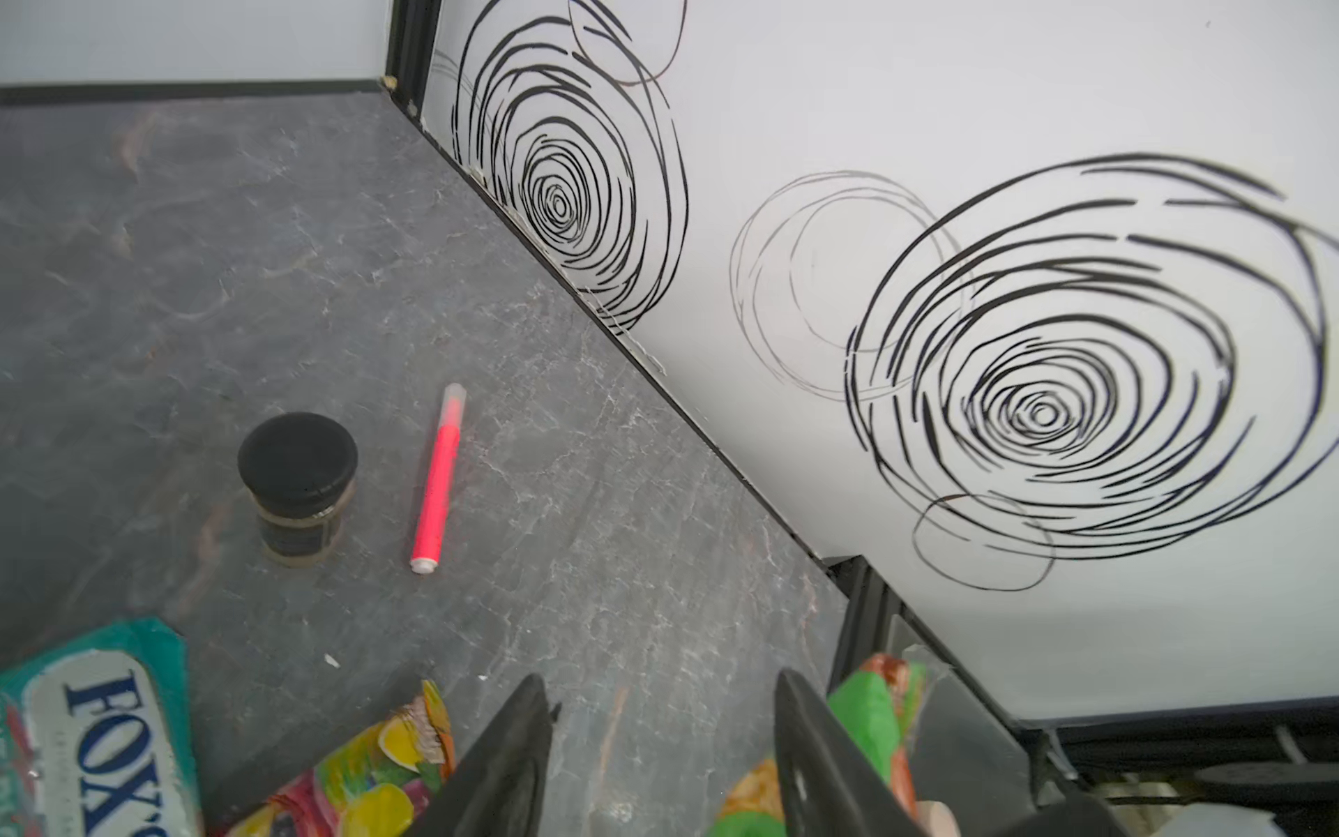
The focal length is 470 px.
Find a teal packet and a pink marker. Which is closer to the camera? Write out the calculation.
Teal packet: at (114, 771), depth ≈ 17.6 cm
Pink marker: at (425, 559), depth ≈ 29.2 cm
Compare the depths: 17.6 < 29.2
Closer to the camera: teal packet
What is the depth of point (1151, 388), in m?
0.348
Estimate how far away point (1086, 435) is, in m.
0.383
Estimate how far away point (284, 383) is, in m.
0.307
